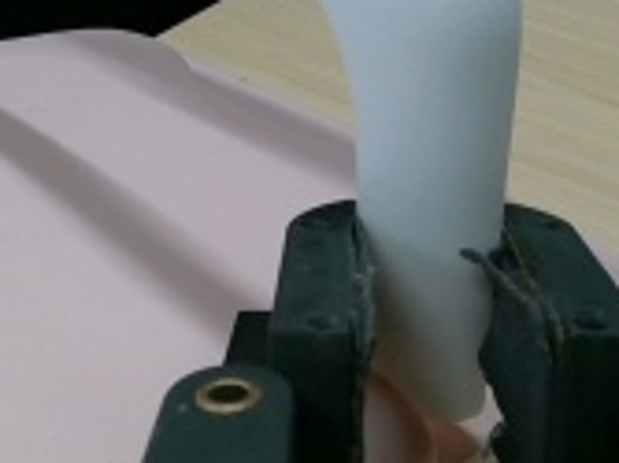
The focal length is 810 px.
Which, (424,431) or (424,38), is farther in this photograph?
(424,431)

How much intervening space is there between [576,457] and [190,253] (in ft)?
0.27

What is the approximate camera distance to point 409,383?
0.10 m

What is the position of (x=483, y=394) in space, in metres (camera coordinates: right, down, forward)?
(0.022, 0.020, 0.100)

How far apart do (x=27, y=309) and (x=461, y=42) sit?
0.257 feet

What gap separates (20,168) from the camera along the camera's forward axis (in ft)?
0.57

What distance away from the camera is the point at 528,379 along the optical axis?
0.08 metres

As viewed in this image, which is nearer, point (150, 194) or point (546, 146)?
point (150, 194)

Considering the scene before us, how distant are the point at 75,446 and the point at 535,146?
0.38 m

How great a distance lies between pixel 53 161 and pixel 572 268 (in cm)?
12.7

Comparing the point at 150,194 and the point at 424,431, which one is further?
the point at 150,194

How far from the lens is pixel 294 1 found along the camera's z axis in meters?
0.62

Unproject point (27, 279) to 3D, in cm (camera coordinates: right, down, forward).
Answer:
(-4.5, 0.8, 13.1)

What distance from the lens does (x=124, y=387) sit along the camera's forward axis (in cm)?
10.3

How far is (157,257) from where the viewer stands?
0.14m

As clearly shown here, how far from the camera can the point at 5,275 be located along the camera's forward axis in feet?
0.44

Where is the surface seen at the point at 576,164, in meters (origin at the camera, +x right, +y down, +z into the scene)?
(0.142, -0.036, 0.420)

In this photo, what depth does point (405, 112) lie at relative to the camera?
83mm

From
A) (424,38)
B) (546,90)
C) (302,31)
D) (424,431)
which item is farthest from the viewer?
(302,31)

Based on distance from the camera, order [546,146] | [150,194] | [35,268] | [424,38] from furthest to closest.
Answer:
[546,146] > [150,194] > [35,268] > [424,38]

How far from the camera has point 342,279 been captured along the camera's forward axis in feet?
0.27
